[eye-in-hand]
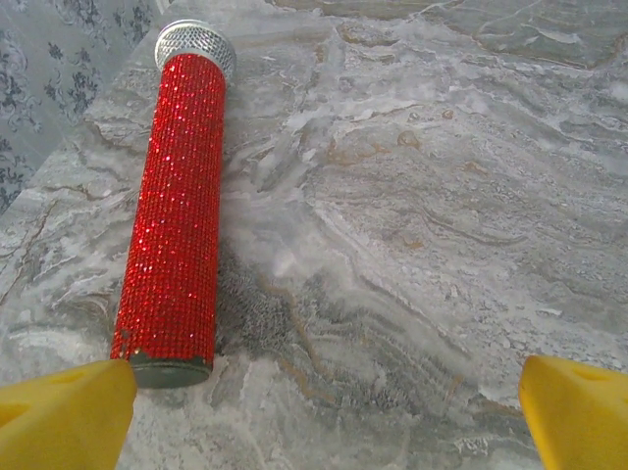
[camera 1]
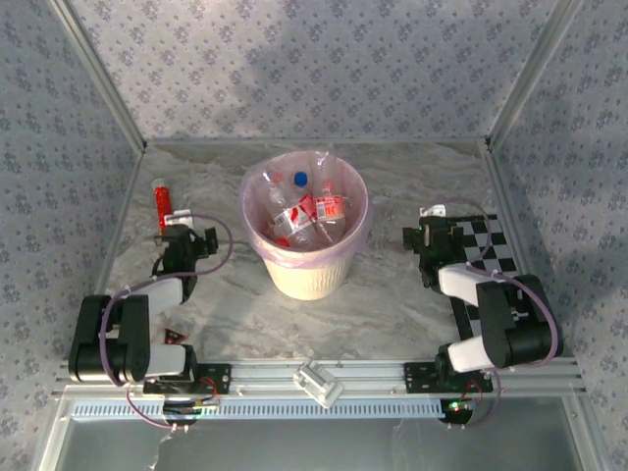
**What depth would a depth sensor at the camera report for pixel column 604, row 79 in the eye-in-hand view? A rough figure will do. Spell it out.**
Two hundred forty-eight millimetres

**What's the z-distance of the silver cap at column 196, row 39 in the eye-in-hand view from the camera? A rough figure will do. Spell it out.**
Two hundred thirty-eight millimetres

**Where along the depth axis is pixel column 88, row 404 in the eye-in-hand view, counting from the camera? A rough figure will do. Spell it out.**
Seventy-eight millimetres

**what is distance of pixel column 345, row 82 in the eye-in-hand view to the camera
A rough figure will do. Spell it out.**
Two hundred seventy-one millimetres

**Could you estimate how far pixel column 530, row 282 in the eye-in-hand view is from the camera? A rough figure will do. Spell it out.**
One hundred seventy-six millimetres

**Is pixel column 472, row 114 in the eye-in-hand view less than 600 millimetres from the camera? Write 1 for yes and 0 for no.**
1

